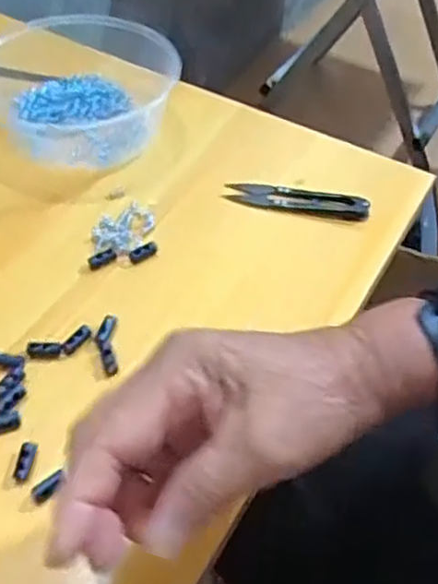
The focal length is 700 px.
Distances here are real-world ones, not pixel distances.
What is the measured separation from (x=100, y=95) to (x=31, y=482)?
12.44 inches

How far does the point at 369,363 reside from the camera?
278mm

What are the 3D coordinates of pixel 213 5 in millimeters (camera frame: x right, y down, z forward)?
(-6, -479, 1162)

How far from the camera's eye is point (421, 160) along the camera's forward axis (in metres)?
1.262

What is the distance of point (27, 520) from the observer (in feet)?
1.145

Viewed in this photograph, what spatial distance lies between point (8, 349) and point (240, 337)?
0.184 meters

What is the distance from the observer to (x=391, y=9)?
1237mm

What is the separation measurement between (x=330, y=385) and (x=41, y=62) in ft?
1.472

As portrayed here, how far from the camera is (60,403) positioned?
391 millimetres

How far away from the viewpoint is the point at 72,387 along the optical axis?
1.311 feet

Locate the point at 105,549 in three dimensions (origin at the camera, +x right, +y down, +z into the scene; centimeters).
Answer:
(-4.1, 9.5, 26.9)

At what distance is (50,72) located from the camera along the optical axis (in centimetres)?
60.9

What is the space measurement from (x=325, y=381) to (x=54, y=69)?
0.444 metres

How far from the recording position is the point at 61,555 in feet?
0.828

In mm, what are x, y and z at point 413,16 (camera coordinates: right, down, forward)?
(362, -512, 1248)

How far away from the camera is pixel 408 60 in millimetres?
1339

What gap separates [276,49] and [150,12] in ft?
0.972
